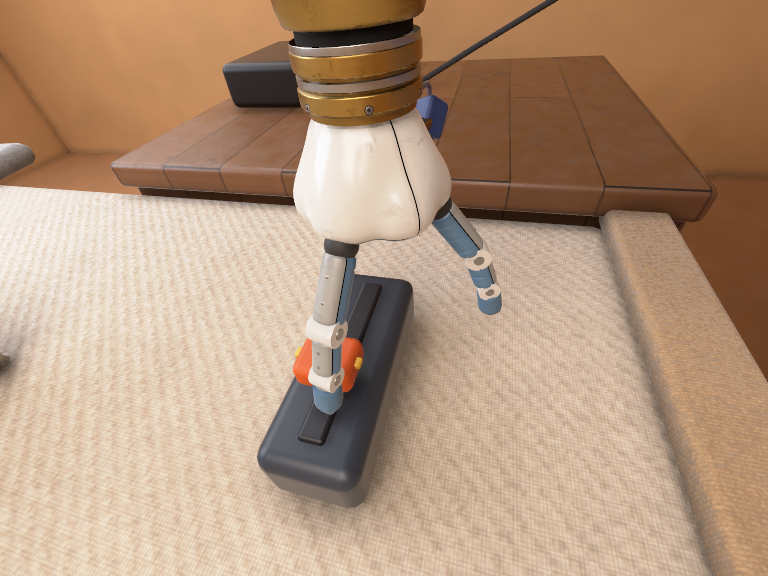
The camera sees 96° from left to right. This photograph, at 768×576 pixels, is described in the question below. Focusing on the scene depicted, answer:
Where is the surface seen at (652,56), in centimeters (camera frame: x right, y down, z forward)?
(100.8, -86.9, 129.6)

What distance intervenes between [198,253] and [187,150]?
0.327m

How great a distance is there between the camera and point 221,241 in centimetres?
62.9

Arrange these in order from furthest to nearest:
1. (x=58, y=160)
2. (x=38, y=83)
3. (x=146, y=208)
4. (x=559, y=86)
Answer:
1. (x=58, y=160)
2. (x=38, y=83)
3. (x=559, y=86)
4. (x=146, y=208)

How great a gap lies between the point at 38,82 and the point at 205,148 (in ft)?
7.498

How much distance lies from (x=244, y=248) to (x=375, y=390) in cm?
41.2

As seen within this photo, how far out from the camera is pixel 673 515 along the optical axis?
28.4cm

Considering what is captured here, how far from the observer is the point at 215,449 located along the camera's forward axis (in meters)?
0.353

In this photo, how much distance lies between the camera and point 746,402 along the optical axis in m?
0.316

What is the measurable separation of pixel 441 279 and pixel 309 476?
323 millimetres

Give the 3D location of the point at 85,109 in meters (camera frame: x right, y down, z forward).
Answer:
(-1.824, -1.091, 2.110)

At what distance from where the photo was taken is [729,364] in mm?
344

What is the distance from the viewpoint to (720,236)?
121.5cm

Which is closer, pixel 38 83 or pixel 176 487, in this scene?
pixel 176 487

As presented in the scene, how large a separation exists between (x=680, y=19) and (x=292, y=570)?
1.866 metres

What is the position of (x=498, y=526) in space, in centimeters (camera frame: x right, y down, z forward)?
(9.5, 19.9, 28.8)

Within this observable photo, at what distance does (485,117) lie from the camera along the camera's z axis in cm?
78.4

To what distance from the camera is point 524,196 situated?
22.57 inches

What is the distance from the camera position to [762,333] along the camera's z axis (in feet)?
3.014

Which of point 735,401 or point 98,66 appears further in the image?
point 98,66

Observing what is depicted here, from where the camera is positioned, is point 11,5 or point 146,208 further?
point 11,5

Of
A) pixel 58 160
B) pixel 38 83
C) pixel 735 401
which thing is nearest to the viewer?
pixel 735 401

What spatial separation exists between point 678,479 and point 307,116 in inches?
37.85
